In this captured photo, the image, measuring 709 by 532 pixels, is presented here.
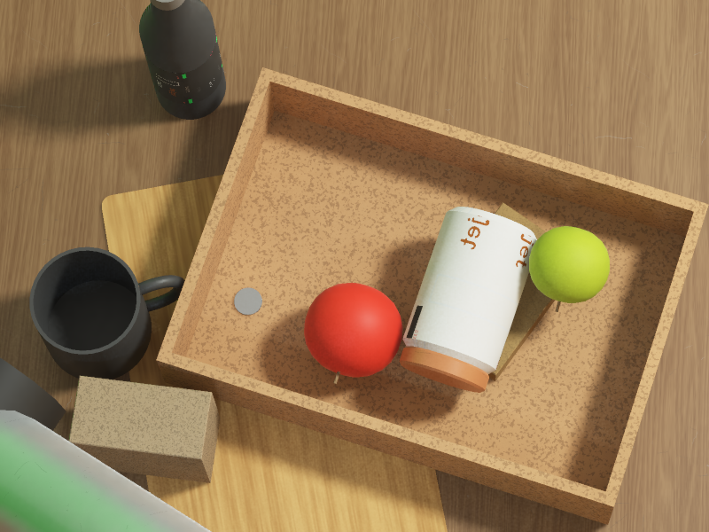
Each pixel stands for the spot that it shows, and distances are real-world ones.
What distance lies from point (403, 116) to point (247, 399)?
263mm

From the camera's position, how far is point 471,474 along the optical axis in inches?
87.35

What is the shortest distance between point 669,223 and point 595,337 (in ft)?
0.366

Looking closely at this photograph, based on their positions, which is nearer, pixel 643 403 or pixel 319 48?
pixel 643 403

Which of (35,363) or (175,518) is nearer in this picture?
(175,518)

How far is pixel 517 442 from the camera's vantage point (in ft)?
7.372

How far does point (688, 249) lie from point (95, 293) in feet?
1.606

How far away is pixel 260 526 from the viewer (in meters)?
2.237

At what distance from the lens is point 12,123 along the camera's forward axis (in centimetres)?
234.0

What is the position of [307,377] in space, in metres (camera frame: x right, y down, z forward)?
(-0.039, 0.091, 2.267)

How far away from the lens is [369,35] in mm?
2353

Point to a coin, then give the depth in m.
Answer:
[247,301], 2.284 m

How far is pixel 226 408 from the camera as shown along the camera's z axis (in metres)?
2.265

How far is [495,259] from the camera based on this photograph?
2.192m

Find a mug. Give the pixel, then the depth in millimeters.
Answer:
(96,311), 2286 millimeters

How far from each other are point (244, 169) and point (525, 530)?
37.4 cm

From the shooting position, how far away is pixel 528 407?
2.255 metres

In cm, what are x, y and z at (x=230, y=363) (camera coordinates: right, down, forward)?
(-10.2, 8.0, 227.2)
